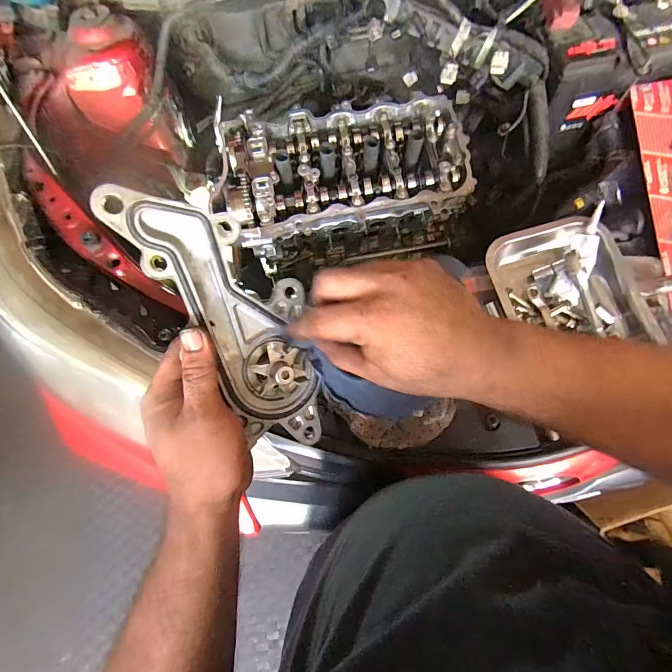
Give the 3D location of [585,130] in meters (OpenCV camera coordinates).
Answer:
(0.497, -0.410, 0.792)

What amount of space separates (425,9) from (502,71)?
173 mm

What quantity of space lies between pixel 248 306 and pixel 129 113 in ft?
2.429

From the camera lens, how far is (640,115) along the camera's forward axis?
0.697 metres

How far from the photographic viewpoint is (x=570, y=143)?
0.812m

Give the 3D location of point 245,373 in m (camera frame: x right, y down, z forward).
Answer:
(-0.067, 0.028, 0.296)

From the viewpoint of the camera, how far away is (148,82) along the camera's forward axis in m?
0.771

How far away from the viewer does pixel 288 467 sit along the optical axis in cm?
55.4

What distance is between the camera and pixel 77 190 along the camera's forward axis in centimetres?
78.6

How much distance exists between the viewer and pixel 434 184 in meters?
0.724

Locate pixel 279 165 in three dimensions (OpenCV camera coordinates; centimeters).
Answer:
(-10.1, -30.4, 70.7)

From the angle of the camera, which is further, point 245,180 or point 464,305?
point 245,180

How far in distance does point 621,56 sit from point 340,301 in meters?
0.793

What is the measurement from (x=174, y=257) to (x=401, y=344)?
6.22 inches

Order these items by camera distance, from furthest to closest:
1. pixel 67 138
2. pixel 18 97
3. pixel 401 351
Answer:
1. pixel 67 138
2. pixel 18 97
3. pixel 401 351

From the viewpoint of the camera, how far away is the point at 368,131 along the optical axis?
750 mm

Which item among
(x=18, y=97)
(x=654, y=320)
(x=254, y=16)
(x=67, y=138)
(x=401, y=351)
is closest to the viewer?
(x=401, y=351)

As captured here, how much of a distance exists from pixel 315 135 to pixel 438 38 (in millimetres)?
279

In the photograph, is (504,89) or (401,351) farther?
(504,89)

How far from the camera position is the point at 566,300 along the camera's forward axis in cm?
56.5

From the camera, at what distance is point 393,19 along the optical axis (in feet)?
2.303

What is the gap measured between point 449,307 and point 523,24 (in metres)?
0.778

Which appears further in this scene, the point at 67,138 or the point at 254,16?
the point at 254,16
